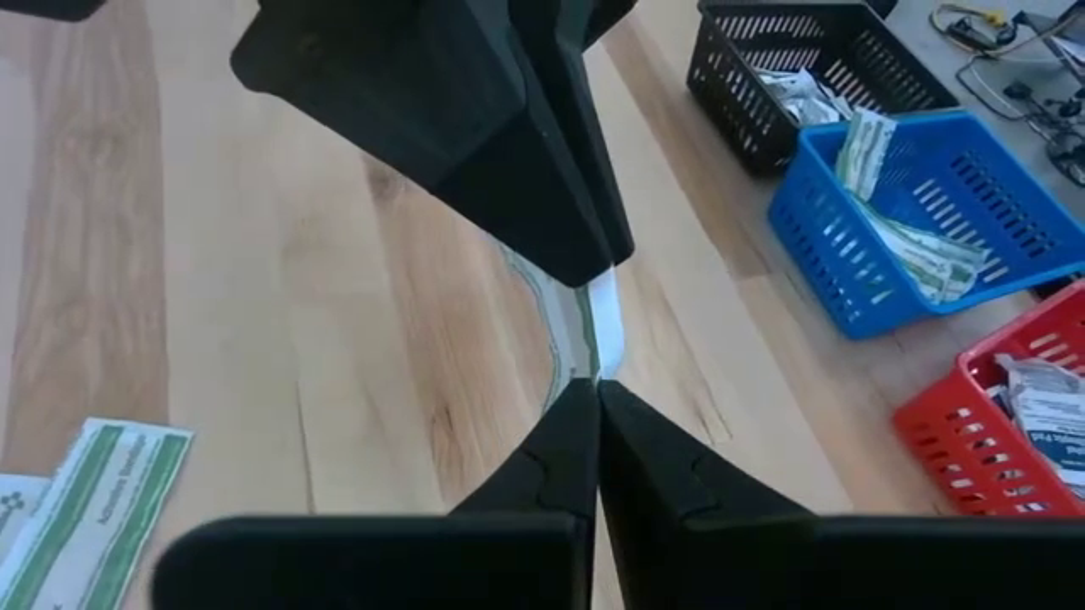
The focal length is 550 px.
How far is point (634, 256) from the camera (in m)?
0.29
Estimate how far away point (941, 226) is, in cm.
36.0
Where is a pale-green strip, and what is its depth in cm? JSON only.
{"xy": [89, 475], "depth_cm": 18.1}
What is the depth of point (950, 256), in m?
0.32
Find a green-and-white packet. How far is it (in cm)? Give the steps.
Location: (70, 561)
Edges: (43, 498), (142, 542)
Size in pixels = sqrt((142 - 43)^2 + (542 - 498)^2) = 108 px
True size: about 3.4 cm
Depth = focal length * true size / size in pixels = 550 * 3.4 / 108 = 17.3 cm
